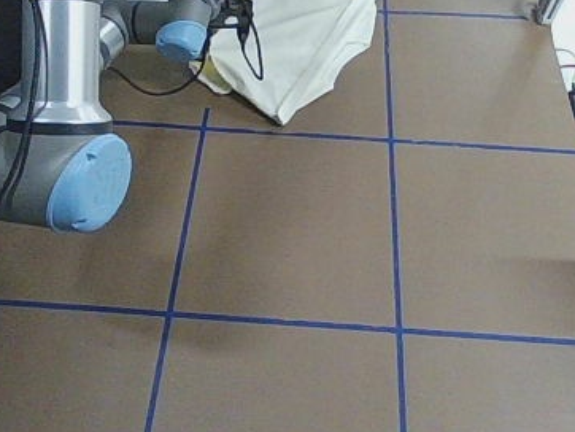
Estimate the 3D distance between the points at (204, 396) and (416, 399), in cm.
34.1
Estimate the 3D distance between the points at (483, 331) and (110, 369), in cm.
63.0
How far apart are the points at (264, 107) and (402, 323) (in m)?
0.524
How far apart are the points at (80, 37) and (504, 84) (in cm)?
99.0
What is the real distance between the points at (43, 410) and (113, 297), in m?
0.202
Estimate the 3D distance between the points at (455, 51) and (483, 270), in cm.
55.6
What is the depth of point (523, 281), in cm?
105.7
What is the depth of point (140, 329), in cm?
100.3
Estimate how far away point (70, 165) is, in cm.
63.2
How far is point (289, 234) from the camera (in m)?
1.104
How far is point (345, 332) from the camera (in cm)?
100.0
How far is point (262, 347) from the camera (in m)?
0.985
